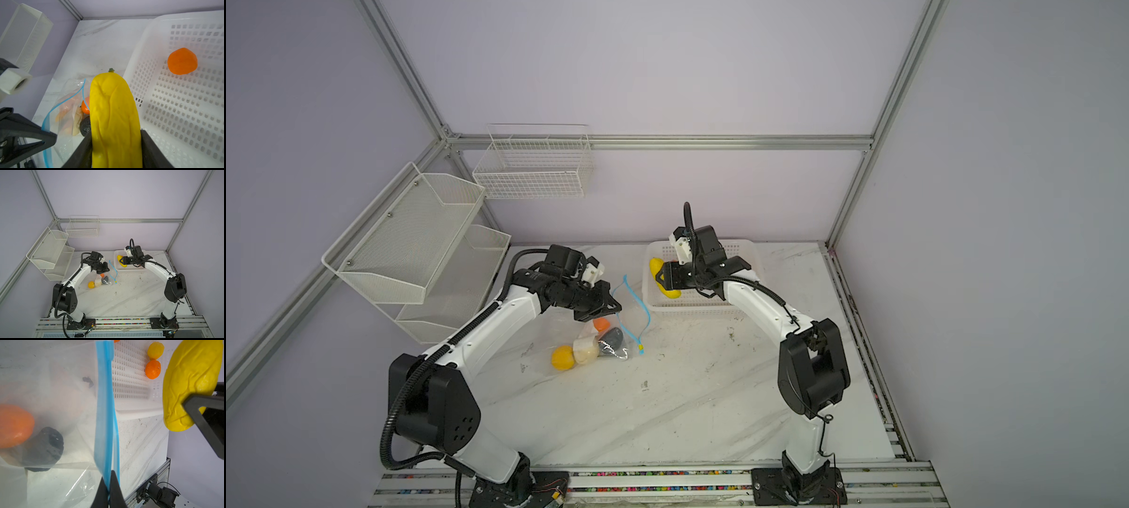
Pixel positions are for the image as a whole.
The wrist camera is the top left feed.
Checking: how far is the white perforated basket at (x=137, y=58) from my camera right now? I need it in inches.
8.1 inches.
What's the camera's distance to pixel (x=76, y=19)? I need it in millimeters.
605 millimeters.
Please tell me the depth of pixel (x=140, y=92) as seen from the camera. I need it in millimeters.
243 millimeters.
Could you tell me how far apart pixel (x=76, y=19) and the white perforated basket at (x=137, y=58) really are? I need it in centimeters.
59.3 centimeters.
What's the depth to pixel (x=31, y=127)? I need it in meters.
0.160 meters.
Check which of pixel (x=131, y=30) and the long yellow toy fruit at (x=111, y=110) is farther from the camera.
Pixel (x=131, y=30).
